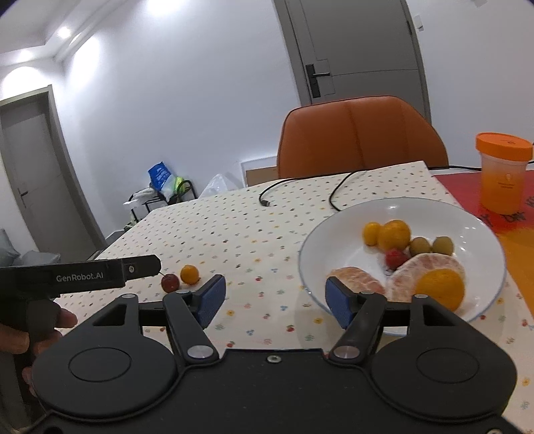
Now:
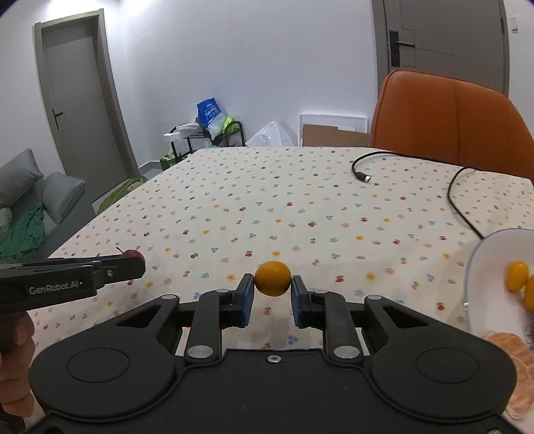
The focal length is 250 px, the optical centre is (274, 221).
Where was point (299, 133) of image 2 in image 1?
[243, 180]
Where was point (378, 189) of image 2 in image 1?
[275, 208]
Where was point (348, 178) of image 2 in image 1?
[255, 206]
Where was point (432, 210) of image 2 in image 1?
[314, 212]
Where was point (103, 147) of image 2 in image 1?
[69, 223]
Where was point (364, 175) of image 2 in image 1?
[266, 201]
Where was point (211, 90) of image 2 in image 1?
[158, 155]
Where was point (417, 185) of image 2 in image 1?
[307, 197]
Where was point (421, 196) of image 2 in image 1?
[307, 204]
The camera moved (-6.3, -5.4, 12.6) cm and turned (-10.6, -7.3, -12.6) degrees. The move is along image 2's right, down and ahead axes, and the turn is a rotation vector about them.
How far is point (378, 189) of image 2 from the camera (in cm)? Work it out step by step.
Match in image 1: (275, 208)
Lens distortion: too large to triangulate
Estimated depth ~ 29.9 cm
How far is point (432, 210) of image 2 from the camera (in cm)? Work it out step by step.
Match in image 1: (314, 212)
Lens distortion: too large to triangulate
Estimated depth ~ 24.9 cm
